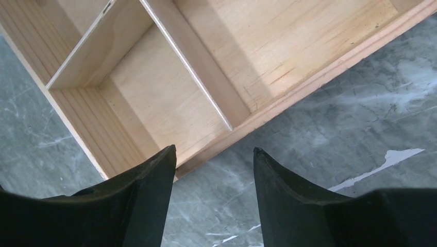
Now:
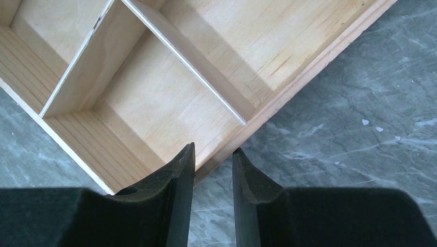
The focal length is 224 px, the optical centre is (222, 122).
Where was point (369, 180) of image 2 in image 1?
out of view
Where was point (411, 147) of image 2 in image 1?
out of view
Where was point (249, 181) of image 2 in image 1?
on the gripper
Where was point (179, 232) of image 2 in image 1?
on the gripper
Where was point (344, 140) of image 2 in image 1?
out of view
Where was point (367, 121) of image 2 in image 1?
out of view
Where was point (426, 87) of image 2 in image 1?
out of view
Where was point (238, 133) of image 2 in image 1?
moved
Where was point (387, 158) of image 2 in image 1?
out of view
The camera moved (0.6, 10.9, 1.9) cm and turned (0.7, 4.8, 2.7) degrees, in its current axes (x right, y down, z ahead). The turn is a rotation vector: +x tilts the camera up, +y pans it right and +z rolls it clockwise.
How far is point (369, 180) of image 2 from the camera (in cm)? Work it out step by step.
In image 1: out of view, so can't triangulate
Estimated depth ~ 16.5 cm
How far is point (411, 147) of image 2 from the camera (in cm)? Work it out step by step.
In image 1: out of view, so can't triangulate
Estimated depth ~ 15.4 cm
